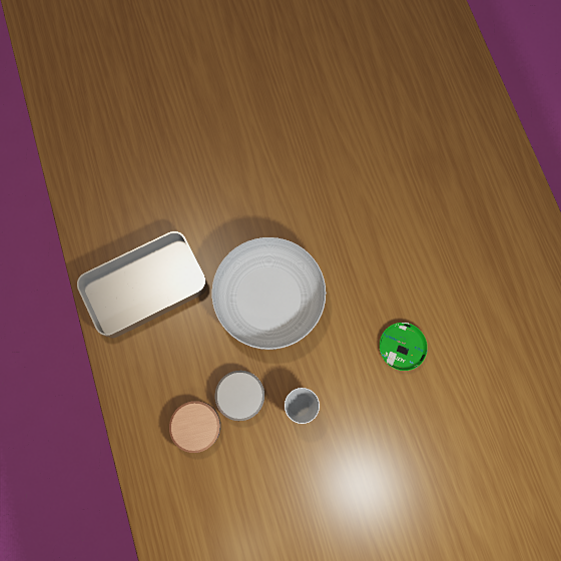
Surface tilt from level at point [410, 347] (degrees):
0
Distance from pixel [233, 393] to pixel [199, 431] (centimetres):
8.4
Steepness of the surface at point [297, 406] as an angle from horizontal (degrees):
0
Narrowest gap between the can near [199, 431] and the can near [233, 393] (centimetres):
0.6
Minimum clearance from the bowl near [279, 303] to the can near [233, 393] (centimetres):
4.5
